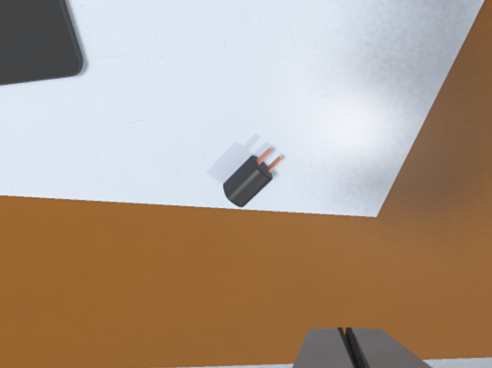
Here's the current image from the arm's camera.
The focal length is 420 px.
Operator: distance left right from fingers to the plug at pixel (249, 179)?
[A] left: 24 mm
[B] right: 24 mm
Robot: [A] left: 24 mm
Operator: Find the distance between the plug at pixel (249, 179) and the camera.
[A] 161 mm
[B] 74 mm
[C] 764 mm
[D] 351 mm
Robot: [D] 351 mm
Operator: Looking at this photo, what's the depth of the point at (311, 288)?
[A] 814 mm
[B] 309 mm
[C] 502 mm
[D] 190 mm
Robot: [C] 502 mm
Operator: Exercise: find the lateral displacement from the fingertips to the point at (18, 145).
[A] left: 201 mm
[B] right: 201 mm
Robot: [A] left: 201 mm
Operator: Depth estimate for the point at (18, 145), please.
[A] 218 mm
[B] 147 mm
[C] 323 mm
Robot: [C] 323 mm
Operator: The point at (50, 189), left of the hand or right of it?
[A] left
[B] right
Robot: [A] left
